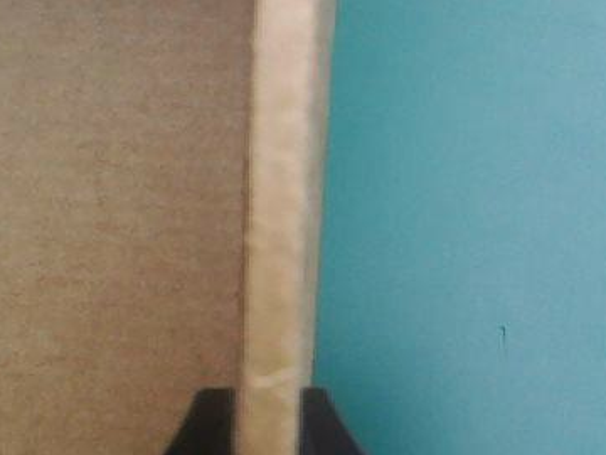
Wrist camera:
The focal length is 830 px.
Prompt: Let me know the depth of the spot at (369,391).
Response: Approx. 36.6 cm.

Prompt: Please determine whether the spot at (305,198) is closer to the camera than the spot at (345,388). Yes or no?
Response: Yes.

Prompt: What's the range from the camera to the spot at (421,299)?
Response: Approx. 38.0 cm.

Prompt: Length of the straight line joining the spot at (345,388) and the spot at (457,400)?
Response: Approx. 4.7 cm.

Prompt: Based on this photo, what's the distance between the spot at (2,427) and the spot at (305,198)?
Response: Approx. 13.0 cm.

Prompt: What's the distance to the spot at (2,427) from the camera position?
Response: Approx. 18.5 cm.

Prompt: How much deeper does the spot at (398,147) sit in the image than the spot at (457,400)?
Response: Approx. 6.1 cm.

